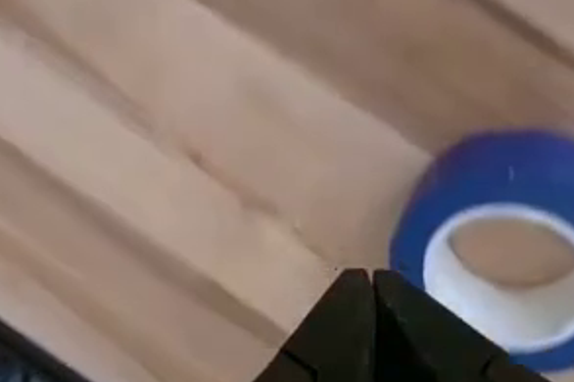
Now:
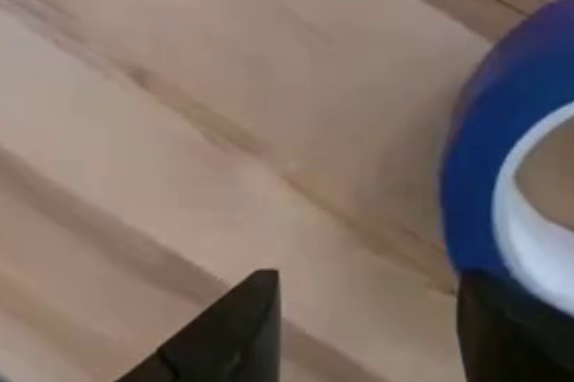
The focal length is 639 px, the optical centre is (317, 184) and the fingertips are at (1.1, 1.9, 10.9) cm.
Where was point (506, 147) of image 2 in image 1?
[433, 229]
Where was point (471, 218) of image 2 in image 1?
[409, 270]
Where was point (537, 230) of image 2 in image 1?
[459, 279]
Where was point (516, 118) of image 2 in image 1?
[442, 212]
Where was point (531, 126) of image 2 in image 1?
[445, 220]
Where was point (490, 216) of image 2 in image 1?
[422, 270]
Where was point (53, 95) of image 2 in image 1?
[132, 164]
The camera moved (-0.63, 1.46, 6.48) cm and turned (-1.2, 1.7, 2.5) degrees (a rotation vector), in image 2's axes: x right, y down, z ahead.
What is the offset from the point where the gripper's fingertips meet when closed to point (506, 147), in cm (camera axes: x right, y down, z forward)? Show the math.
Same point in image 1: (433, 229)
Lens distortion: small
Without the rotation = (433, 229) rotated by (1.2, -1.7, -2.5) degrees = (415, 211)
Parallax in x = 415 - 506 = -91 px
Pixels from centre = 415 - 317 = 98 px
Depth = (focal length * move right - pixels from centre * move ahead) / parallax = (639 * (-0.63) - 98 * 6.48) / (-91) = (-402.57 - 635.04) / (-91) = -1037.61 / (-91) = 11.4 cm
Right of the camera = (x - centre x) * depth / focal length = (506 - 317) * 11.4 / 639 = 3.4 cm
Down from the camera = (y - centre y) * depth / focal length = (147 - 184) * 11.4 / 639 = -0.7 cm
From the fingertips = (right, down, depth) - fingertips = (3.4, -0.7, 11.4) - (1.1, 1.9, 10.9) = (2.3, -2.6, 0.5) cm
If I closed now, would that point be between the fingertips? no
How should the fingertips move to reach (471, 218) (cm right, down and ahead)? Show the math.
Same point in image 1: (409, 270)
Lens distortion: small
Without the rotation = (409, 270) rotated by (1.2, -1.7, -2.5) degrees = (393, 252)
Parallax in x = 393 - 471 = -78 px
Pixels from centre = 393 - 317 = 76 px
Depth = (focal length * move right - pixels from centre * move ahead) / parallax = (639 * (-0.63) - 76 * 6.48) / (-78) = (-402.57 - 492.48) / (-78) = -895.05 / (-78) = 11.5 cm
Right of the camera = (x - centre x) * depth / focal length = (471 - 317) * 11.5 / 639 = 2.8 cm
Down from the camera = (y - centre y) * depth / focal length = (218 - 184) * 11.5 / 639 = 0.6 cm
From the fingertips = (right, down, depth) - fingertips = (2.8, 0.6, 11.5) - (1.1, 1.9, 10.9) = (1.7, -1.3, 0.6) cm
If I closed now, would that point be between the fingertips? maybe
